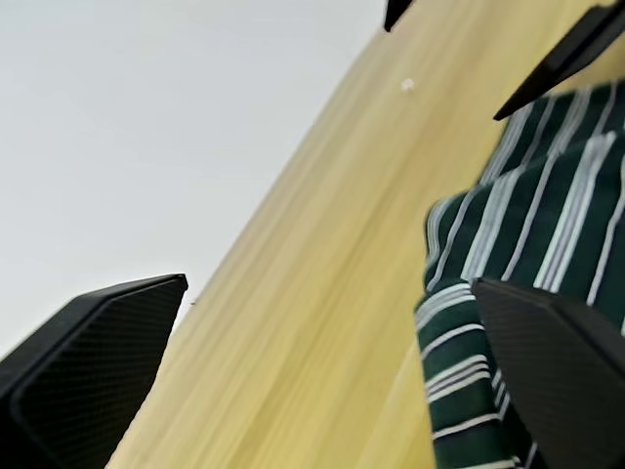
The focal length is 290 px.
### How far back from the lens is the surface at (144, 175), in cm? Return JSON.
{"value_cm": 61}

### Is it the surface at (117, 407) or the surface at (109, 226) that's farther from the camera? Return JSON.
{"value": "surface at (109, 226)"}

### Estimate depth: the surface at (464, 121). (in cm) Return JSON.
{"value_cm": 29}

